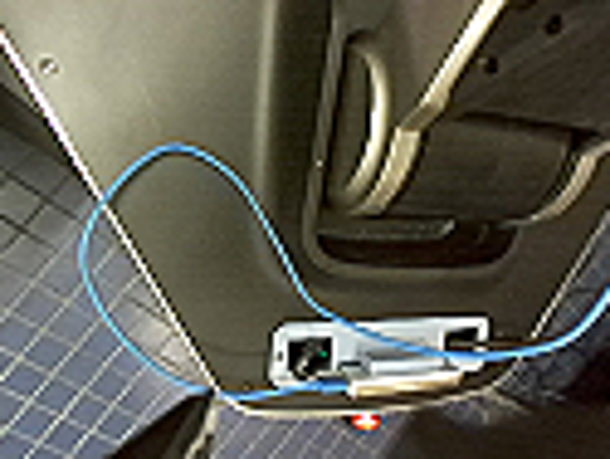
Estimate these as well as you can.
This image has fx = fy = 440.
I want to know how far the spot at pixel (41, 26) is from the camera. Round it. 27 cm
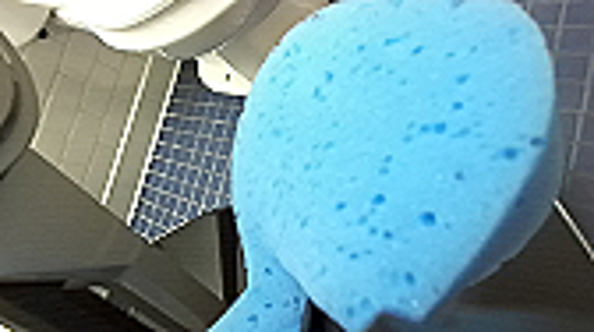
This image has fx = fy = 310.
I want to know how far the spot at pixel (72, 143) is from the camera. Round it. 84 cm
